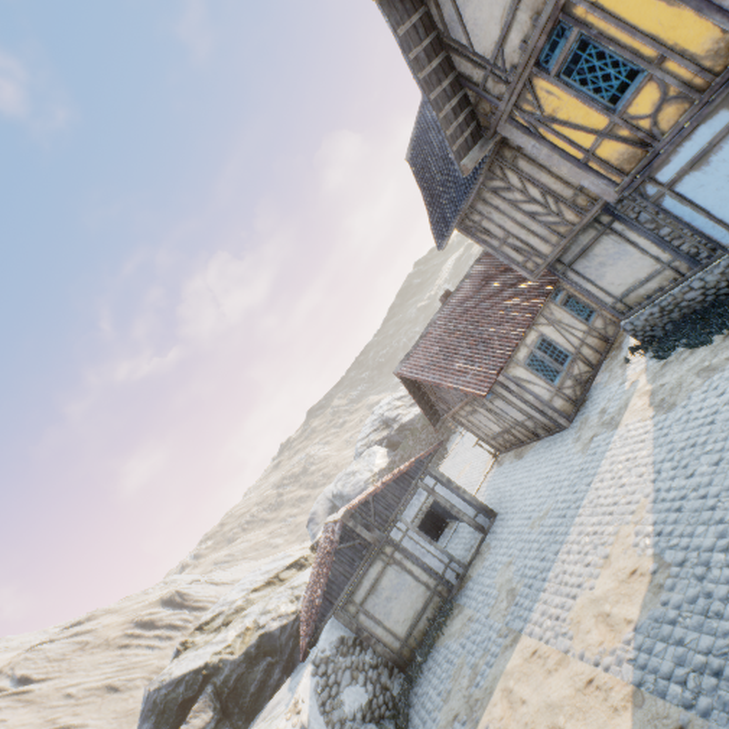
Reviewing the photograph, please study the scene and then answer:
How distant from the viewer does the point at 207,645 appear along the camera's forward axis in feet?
82.8

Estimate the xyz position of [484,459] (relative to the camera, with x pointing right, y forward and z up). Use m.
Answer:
(6.06, 23.25, -4.74)

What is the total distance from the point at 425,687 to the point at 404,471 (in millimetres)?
6243

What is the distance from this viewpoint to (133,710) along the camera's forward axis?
39.8m

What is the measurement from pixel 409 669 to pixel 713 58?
16.7 m

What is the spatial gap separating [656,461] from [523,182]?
291 inches

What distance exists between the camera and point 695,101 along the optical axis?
7486mm

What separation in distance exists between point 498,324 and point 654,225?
6850 millimetres

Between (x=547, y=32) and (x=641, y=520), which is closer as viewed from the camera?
(x=547, y=32)

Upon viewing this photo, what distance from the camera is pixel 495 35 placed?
335 inches

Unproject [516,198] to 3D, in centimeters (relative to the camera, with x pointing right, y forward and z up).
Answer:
(413, 1231, 452)

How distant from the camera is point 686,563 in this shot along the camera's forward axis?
7479 mm

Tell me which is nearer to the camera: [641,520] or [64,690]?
[641,520]

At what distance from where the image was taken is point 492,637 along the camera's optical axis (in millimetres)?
11587

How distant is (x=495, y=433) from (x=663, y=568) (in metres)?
11.8

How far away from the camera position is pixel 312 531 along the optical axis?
38235 millimetres

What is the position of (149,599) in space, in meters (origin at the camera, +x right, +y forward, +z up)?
(-26.19, 58.03, -28.65)

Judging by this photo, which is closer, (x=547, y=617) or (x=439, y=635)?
(x=547, y=617)

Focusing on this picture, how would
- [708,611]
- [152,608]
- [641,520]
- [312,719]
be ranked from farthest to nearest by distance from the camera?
[152,608] > [312,719] > [641,520] > [708,611]

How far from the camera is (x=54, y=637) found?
5631cm

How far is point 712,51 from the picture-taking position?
22.5ft

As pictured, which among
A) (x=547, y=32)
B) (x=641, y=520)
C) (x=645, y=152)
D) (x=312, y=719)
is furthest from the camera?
(x=312, y=719)

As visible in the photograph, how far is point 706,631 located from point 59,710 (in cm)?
5541
